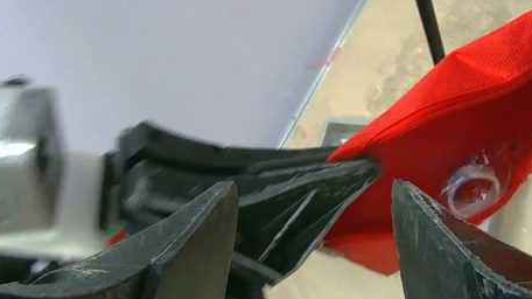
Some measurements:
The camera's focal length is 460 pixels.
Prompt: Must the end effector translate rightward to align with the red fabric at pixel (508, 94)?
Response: Yes.

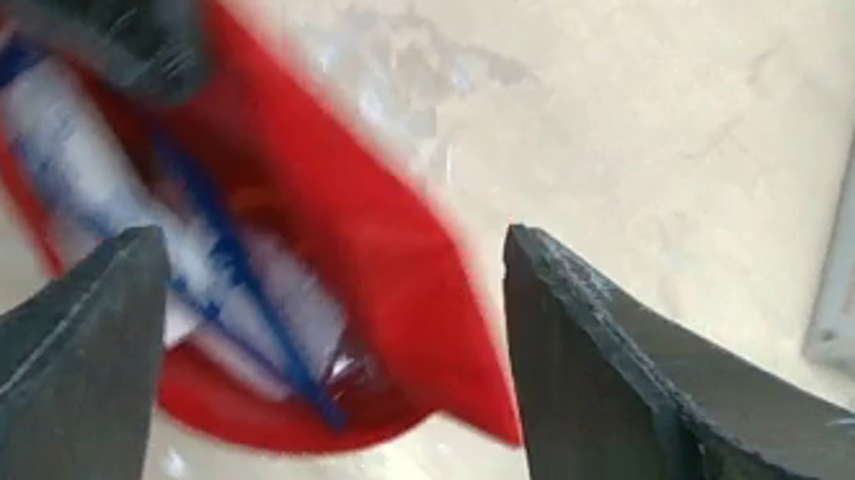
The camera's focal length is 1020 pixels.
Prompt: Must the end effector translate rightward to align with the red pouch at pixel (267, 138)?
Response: No.

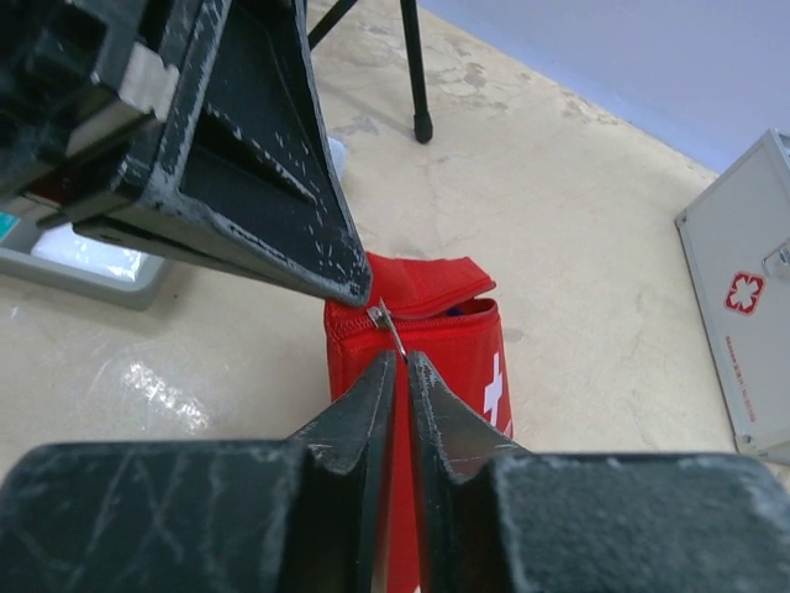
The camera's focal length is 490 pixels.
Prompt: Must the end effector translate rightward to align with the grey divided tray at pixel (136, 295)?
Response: No.

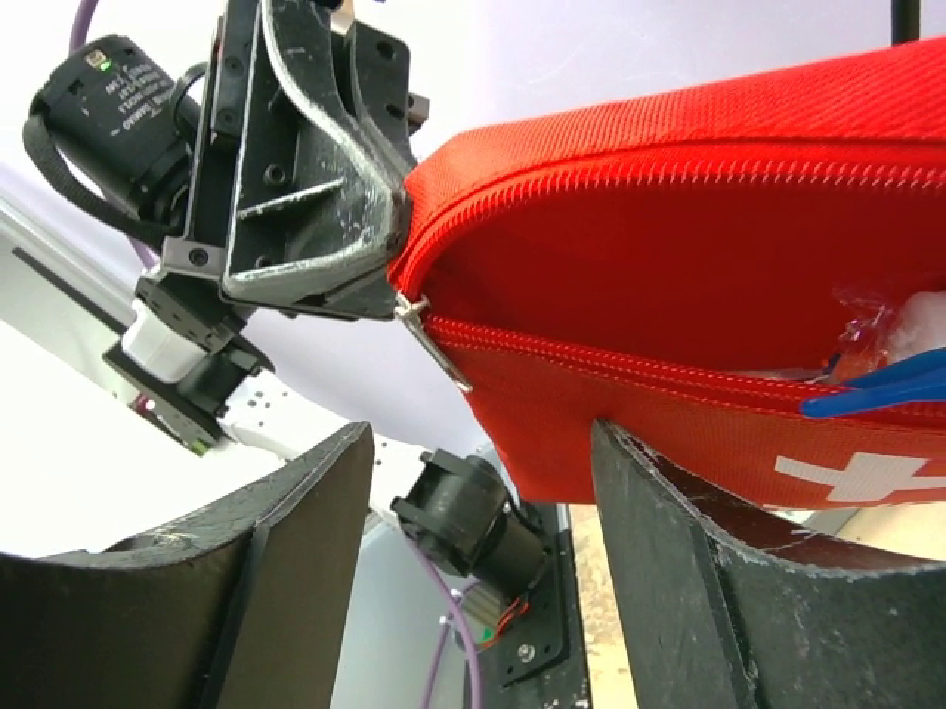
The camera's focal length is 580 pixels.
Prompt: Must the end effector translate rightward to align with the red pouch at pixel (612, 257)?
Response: Yes.

